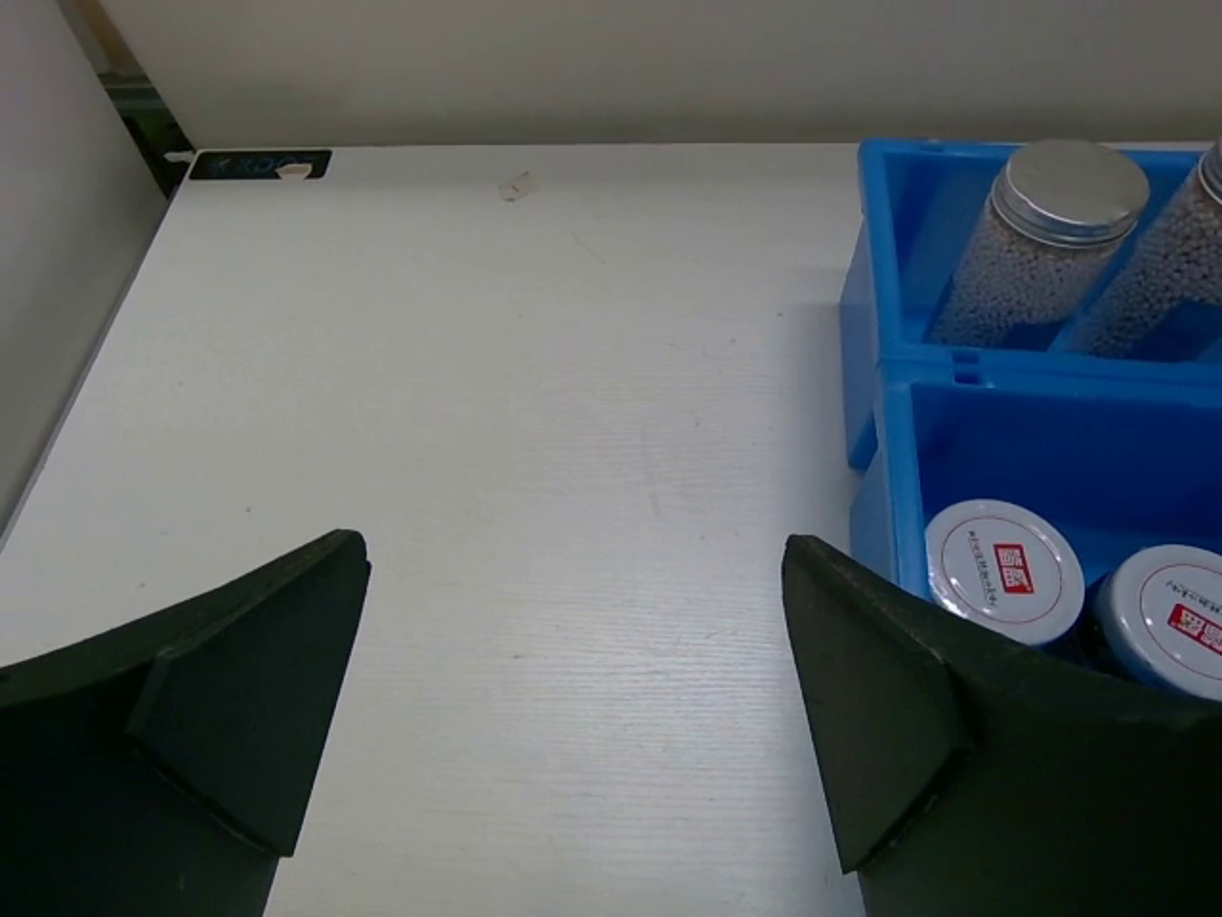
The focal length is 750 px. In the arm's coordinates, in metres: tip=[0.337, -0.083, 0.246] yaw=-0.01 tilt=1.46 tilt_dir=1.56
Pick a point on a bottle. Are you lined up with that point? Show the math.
Bottle: pixel (1066, 199)
Where the gripper would land, going straight down: (593, 775)
Offset right in the picture ≈ 0.201 m
Offset up in the picture ≈ 0.199 m
Picture right, in the arm's axes = (cos(yaw), sin(yaw)) = (cos(-0.01), sin(-0.01)) = (1.000, -0.010)
Picture up, in the arm's axes = (-sin(yaw), cos(yaw)) = (0.010, 1.000)
Move = offset right × picture right + offset up × picture up = 0.201 × (1.000, -0.010) + 0.199 × (0.010, 1.000) = (0.203, 0.197) m
New position = tip + move = (0.337, -0.083) + (0.203, 0.197) = (0.540, 0.114) m
Distance to move = √(0.203² + 0.197²) = 0.283 m
Lined up (within 0.02 m)? 0.283 ≥ 0.02, so no
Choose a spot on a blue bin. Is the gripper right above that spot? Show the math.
Blue bin: pixel (923, 190)
Where the gripper would land, going straight down: (593, 775)
Offset right in the picture ≈ 0.181 m
Offset up in the picture ≈ 0.285 m
Picture right, in the arm's axes = (cos(yaw), sin(yaw)) = (cos(-0.01), sin(-0.01)) = (1.000, -0.010)
Picture up, in the arm's axes = (-sin(yaw), cos(yaw)) = (0.010, 1.000)
Move = offset right × picture right + offset up × picture up = 0.181 × (1.000, -0.010) + 0.285 × (0.010, 1.000) = (0.184, 0.283) m
New position = tip + move = (0.337, -0.083) + (0.184, 0.283) = (0.521, 0.200) m
Distance to move = √(0.184² + 0.283²) = 0.338 m
Lined up (within 0.02 m)? 0.338 ≥ 0.02, so no
